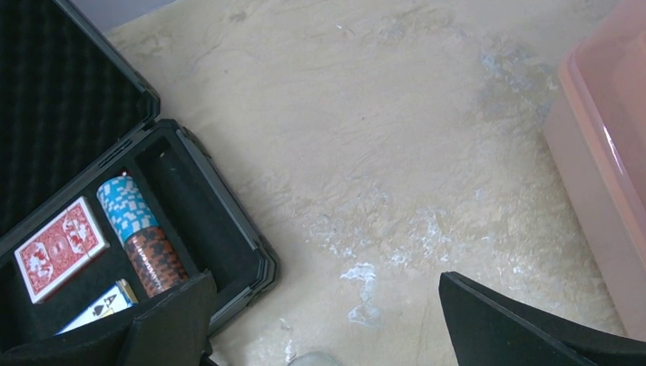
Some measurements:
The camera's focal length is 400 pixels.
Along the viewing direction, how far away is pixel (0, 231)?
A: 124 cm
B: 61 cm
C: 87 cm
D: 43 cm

D

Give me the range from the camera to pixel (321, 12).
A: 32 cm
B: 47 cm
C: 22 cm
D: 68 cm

B

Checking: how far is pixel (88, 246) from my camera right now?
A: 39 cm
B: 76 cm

A

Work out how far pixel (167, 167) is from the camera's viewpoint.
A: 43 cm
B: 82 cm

A

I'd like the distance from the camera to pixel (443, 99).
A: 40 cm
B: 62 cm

A

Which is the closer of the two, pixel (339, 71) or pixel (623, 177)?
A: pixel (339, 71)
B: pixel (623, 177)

B

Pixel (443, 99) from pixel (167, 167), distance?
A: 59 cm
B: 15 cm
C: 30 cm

C

